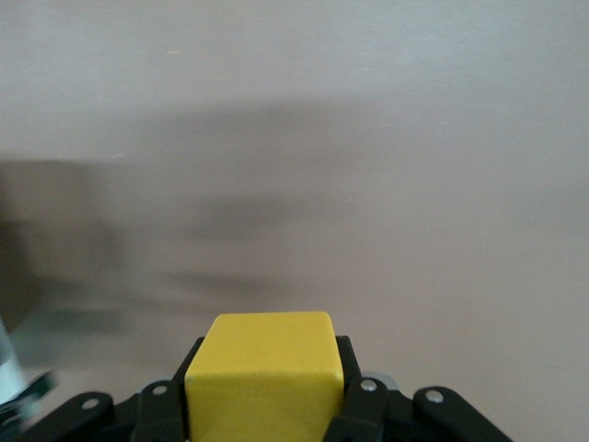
how far away is the yellow block at <265, 376> from the camera in this shot Answer: 0.106m.
distance the yellow block at <265, 376> and the spot at pixel <98, 23> Answer: 0.459m.
Is the camera closer to the spot at pixel <37, 102> than to the spot at pixel <49, 241>? Answer: Yes.
What's the depth to the spot at pixel <98, 23>? Answer: 0.404m.
